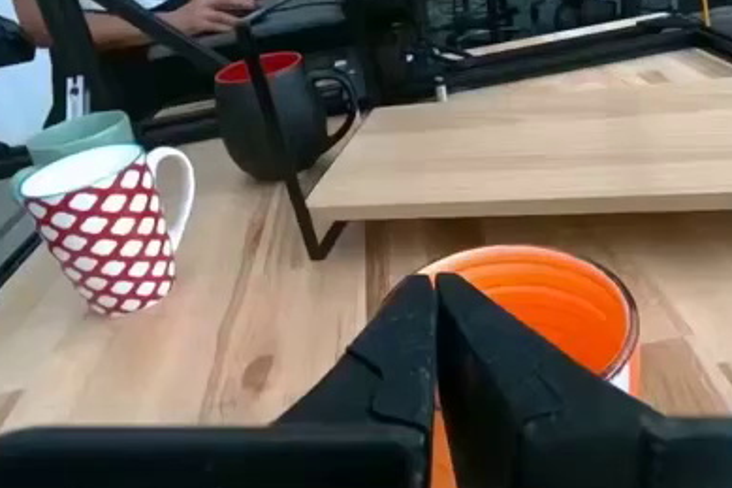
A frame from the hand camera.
[request] how far is the red-lined mug at x=91, y=198 away from the gripper tips
No need to be exact.
[reply] I'd put it at 34 cm.
[request] how much left or right till im lined up with the orange mug at x=550, y=287
No need to be exact.
[reply] Estimate: 6 cm right.
[request] Along the approach direction, how far must the gripper still advance to reach the orange mug at x=550, y=287? No need to be exact.
[reply] Estimated 11 cm.
